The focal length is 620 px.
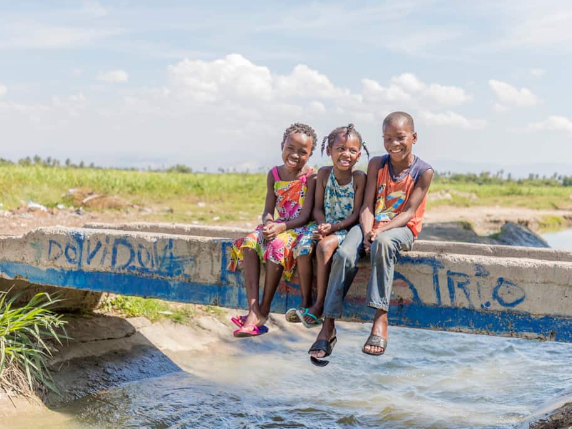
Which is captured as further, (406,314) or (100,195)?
(100,195)

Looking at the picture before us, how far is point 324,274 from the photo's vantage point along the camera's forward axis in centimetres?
388

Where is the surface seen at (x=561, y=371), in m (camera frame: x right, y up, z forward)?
(2.94, -1.68, 6.69)

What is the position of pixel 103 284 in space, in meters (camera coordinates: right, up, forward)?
(-1.45, -0.56, 4.93)

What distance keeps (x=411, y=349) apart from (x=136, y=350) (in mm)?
3319

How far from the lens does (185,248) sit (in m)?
4.60

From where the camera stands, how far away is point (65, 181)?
1623 cm

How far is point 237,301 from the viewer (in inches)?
176

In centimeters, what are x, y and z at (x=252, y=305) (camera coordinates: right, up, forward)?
(-22, -60, 411)

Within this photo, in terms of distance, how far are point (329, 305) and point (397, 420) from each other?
1793 millimetres

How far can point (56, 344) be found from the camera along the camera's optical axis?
540cm

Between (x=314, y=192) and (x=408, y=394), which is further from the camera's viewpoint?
(x=408, y=394)

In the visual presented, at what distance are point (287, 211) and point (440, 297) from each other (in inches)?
48.8

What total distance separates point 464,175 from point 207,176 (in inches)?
1509

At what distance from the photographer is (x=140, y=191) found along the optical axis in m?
17.0

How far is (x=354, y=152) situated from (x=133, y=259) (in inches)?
76.0

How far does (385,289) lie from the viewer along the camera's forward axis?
3.75m

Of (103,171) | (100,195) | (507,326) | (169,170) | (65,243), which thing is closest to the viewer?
(507,326)

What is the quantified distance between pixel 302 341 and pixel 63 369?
2960 millimetres

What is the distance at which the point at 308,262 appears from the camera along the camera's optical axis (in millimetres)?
3992

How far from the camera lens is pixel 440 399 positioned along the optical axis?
5704 mm

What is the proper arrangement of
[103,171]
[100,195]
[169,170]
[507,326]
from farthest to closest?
[169,170] → [103,171] → [100,195] → [507,326]

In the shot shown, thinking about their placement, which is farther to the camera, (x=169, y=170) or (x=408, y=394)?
(x=169, y=170)
